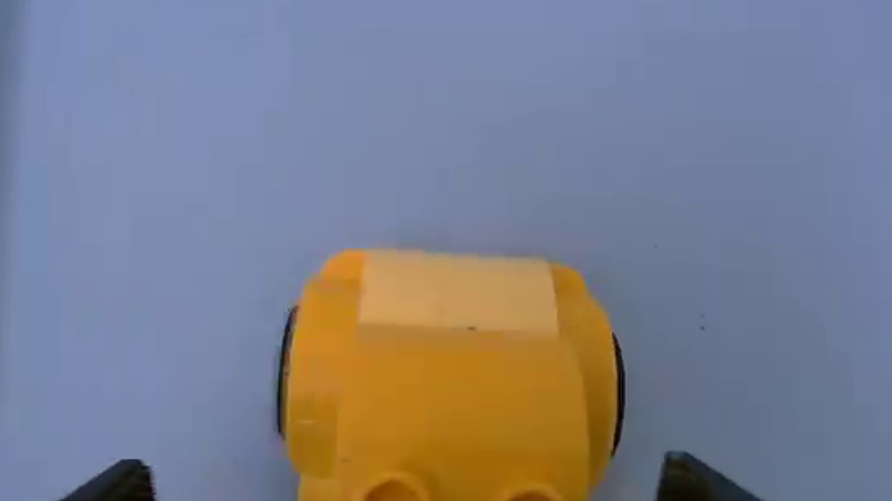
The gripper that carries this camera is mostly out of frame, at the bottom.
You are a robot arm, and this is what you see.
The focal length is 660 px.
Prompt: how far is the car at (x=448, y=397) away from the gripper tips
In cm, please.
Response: Roughly 1.8 cm.

